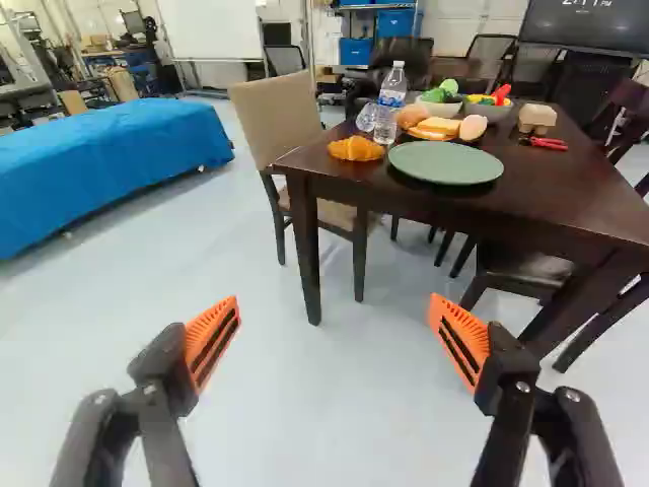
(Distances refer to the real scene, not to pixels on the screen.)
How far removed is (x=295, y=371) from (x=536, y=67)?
3985mm

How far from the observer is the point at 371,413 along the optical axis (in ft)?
2.642

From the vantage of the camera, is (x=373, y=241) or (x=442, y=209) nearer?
(x=442, y=209)

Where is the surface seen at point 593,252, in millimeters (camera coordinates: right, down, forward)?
(444, 0, 400)

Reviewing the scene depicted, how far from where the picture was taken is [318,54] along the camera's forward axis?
135.26 inches

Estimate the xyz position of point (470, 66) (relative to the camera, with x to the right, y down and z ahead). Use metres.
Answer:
(0.768, -1.043, 1.337)

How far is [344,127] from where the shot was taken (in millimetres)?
824

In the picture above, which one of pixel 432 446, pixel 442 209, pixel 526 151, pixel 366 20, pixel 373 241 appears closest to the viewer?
pixel 442 209

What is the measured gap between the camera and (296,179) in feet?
1.939

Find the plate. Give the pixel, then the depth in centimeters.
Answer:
[445, 163], 57.2 centimeters

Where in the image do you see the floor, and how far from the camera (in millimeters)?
(335, 405), 825 millimeters

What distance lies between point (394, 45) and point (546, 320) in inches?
132.19

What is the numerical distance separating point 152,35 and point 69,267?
515.1cm

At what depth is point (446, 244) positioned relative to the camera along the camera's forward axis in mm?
1250

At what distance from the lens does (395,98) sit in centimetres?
62.7

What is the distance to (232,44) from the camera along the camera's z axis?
3.797 metres

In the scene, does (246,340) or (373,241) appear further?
(373,241)

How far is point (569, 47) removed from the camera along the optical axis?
241.8cm

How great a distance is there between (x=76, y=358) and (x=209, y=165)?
166.1 centimetres
